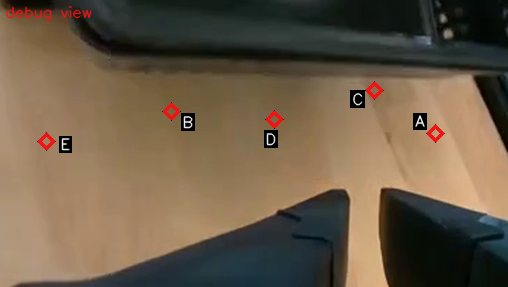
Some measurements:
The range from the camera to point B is 17.8 cm.
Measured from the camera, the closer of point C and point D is point D.
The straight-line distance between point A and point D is 10.4 cm.
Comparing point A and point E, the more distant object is point A.
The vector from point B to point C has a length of 11.0 cm.
